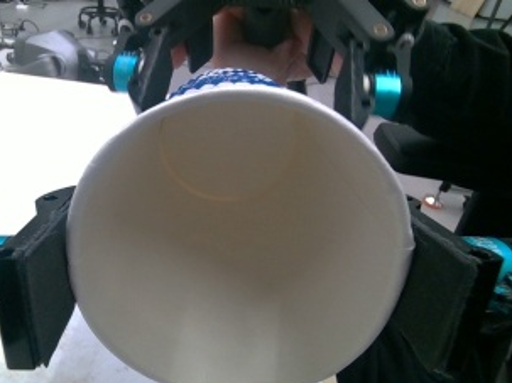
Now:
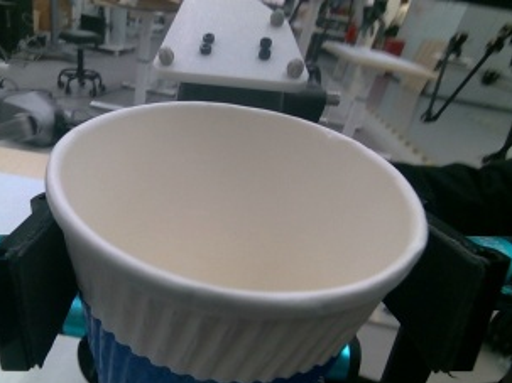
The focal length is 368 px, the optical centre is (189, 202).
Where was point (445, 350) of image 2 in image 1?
on the gripper
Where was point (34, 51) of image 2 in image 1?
out of view
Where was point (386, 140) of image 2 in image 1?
hidden
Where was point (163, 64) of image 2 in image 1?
out of view
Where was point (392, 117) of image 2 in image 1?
hidden
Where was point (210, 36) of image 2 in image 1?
out of view
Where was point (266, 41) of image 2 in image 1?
out of view
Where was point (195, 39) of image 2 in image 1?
out of view
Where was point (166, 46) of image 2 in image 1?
out of view
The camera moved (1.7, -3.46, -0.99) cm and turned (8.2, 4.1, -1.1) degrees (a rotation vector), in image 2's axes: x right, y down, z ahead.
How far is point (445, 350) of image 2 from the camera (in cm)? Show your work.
In image 1: it moves with the camera, so can't triangulate
Depth ~ 7.1 cm
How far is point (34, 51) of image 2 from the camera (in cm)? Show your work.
In image 1: out of view, so can't triangulate
Depth ~ 344.9 cm
